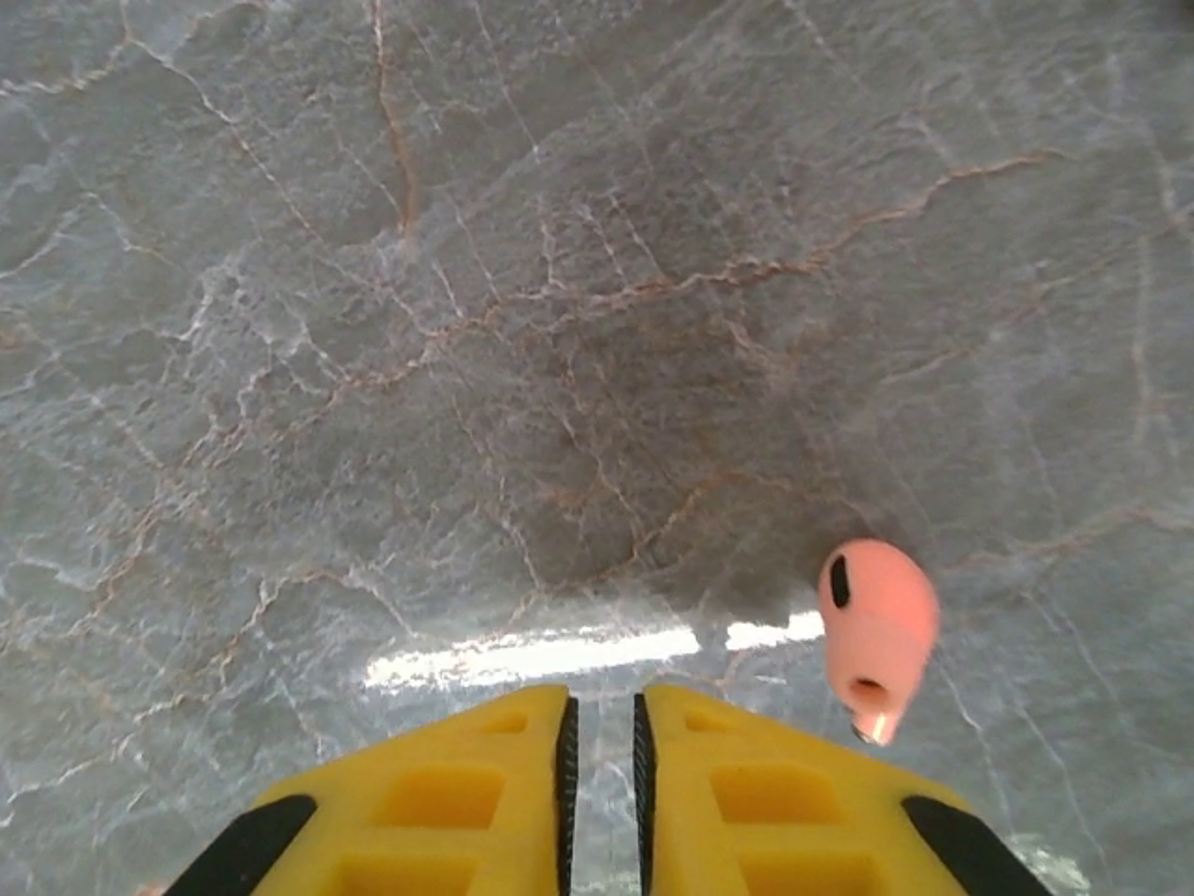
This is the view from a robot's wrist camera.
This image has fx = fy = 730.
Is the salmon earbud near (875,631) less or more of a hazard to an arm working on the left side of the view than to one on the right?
less

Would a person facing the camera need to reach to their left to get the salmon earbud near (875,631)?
yes

